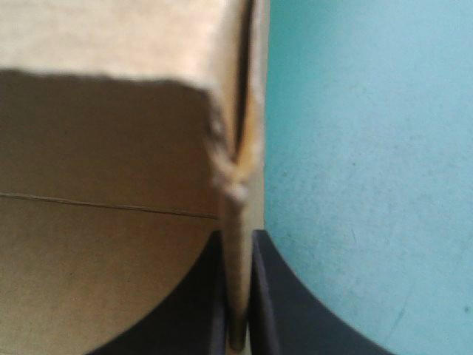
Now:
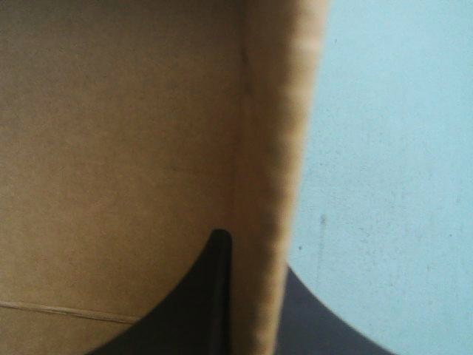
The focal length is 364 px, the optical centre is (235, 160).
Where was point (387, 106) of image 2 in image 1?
out of view
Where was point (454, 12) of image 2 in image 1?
out of view
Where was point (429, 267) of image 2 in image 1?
out of view
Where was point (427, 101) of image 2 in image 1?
out of view
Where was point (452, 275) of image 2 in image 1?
out of view
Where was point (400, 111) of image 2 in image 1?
out of view
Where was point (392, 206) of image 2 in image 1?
out of view
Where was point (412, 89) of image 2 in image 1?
out of view
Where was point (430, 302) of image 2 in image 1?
out of view
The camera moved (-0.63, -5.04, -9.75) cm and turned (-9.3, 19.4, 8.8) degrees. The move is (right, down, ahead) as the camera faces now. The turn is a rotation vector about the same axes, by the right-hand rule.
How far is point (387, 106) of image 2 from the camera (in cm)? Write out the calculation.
In image 1: out of view, so can't triangulate
Estimated depth ≈ 41.5 cm
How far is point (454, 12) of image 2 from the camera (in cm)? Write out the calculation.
In image 1: out of view, so can't triangulate
Estimated depth ≈ 46.3 cm
